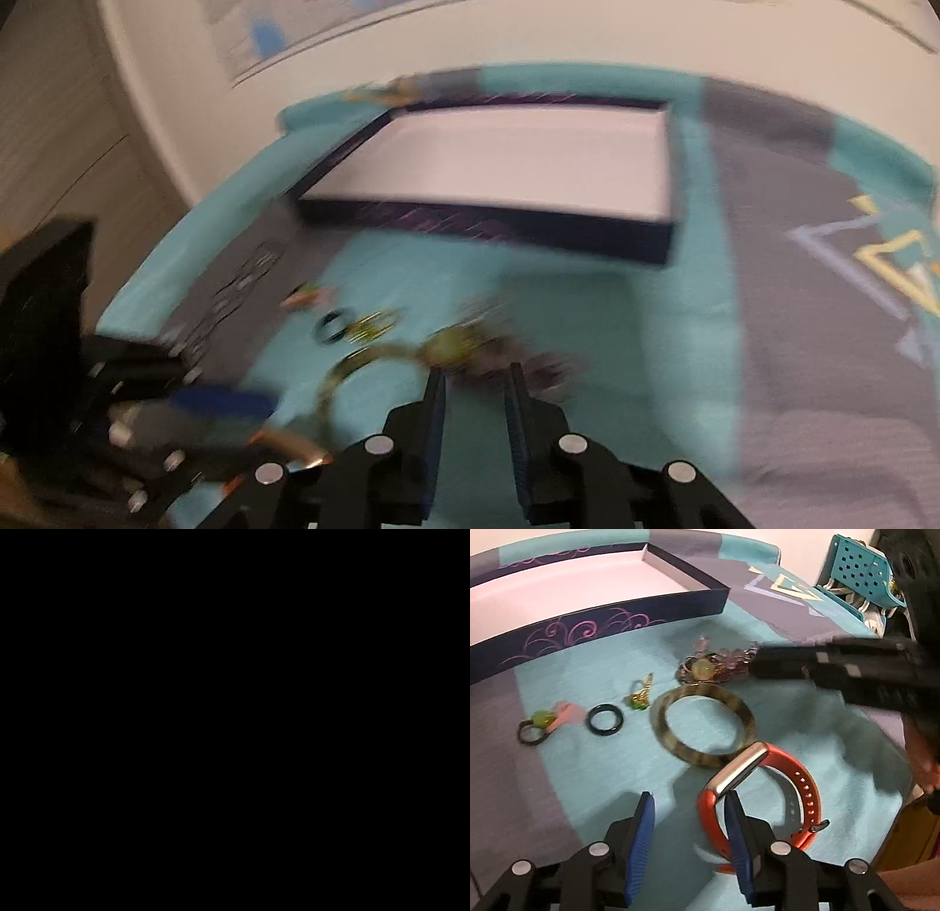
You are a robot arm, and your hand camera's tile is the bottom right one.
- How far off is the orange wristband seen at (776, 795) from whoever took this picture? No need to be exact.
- The camera is 6 in from the orange wristband seen at (776, 795).
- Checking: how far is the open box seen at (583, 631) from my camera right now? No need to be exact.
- Approximately 7 in.
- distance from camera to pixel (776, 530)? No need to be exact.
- Pixel (776, 530) sits about 21 in away.
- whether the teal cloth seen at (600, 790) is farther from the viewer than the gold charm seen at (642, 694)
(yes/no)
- no
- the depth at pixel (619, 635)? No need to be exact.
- It's roughly 8 in from the lens.
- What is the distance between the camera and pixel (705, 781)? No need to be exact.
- The camera is 6 in from pixel (705, 781).
